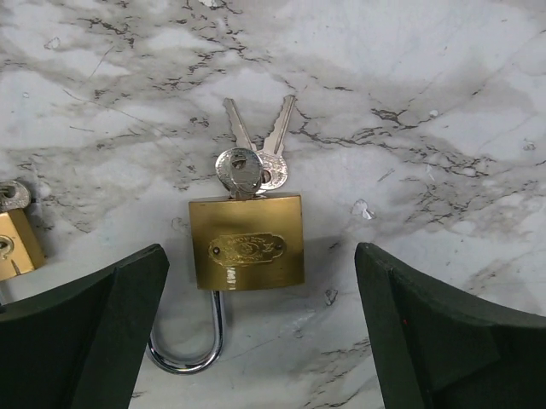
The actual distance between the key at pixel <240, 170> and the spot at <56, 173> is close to 8.0 centimeters.
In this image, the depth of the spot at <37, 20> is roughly 13.7 centimeters.
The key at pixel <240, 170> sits 14.1 centimeters from the camera.
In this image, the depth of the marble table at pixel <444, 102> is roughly 16.5 centimeters.
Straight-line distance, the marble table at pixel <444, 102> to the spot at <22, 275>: 21.3 centimeters.
